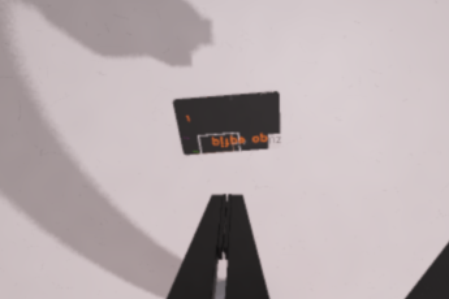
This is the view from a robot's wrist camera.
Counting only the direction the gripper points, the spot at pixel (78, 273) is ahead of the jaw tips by 10.6 cm.
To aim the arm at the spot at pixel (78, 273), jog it 18.0 cm to the left and 21.0 cm down.
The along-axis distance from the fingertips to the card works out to 11.0 cm.
